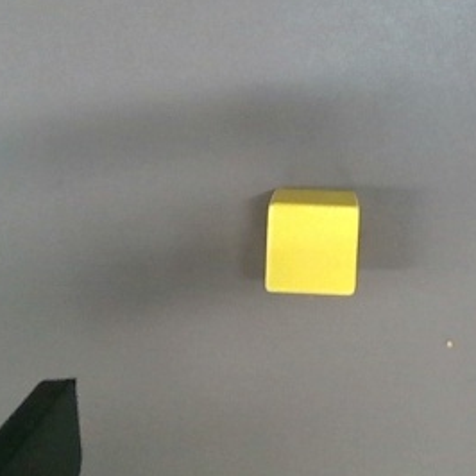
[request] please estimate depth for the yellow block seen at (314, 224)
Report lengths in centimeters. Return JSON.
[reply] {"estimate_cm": 37.5}
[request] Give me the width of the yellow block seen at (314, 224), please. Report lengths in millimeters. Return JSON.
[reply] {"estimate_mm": 48}
